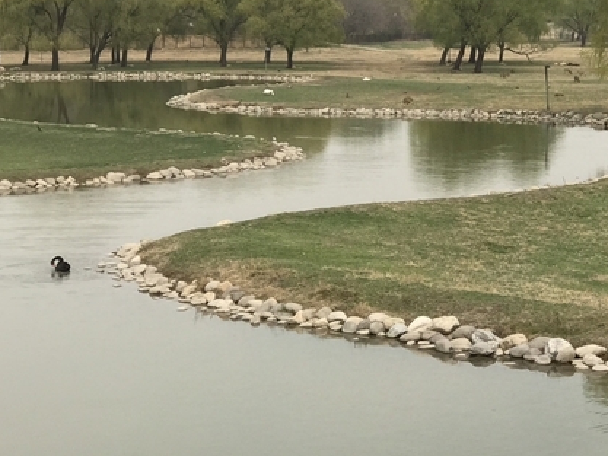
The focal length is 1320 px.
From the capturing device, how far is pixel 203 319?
20907mm

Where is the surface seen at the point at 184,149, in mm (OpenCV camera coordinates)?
(-3728, -2489, 42012)

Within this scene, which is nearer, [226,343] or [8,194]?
[226,343]

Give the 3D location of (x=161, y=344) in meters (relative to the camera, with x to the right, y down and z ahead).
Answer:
(-2.03, 1.65, 19.50)

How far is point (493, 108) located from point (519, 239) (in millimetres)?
36362

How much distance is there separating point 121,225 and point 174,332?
997 centimetres

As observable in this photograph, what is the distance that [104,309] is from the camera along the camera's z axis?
21815mm

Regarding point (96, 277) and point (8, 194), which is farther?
point (8, 194)

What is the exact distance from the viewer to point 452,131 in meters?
52.9

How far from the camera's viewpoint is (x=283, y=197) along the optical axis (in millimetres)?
33647

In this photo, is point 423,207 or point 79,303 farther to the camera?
point 423,207

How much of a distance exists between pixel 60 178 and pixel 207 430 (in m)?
21.8

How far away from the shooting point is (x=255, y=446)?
49.2 feet

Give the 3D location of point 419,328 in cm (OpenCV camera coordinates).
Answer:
(162, 141, 1873)

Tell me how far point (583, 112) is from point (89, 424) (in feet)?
142

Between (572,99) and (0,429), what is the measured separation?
50086mm

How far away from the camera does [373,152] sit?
4518 centimetres

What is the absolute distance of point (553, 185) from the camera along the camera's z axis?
33.0 meters

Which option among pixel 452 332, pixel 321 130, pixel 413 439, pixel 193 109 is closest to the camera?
pixel 413 439

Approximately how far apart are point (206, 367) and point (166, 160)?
2187 cm

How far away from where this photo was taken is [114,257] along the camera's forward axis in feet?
84.5

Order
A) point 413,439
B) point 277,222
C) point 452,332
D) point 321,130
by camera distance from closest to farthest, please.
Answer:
point 413,439 → point 452,332 → point 277,222 → point 321,130

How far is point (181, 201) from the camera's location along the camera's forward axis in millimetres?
33243
